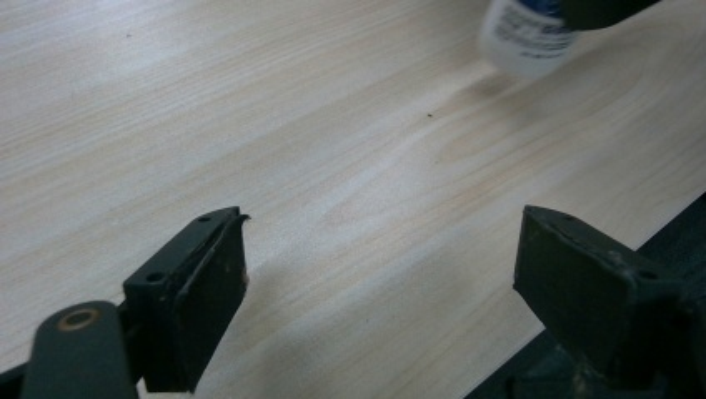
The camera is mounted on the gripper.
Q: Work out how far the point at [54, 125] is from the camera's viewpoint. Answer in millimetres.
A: 132mm
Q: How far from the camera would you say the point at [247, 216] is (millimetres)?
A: 121mm
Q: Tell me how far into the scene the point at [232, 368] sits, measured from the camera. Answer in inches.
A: 4in
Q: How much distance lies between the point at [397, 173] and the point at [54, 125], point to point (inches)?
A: 5in
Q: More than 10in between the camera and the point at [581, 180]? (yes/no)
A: no
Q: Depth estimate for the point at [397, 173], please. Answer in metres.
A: 0.13m
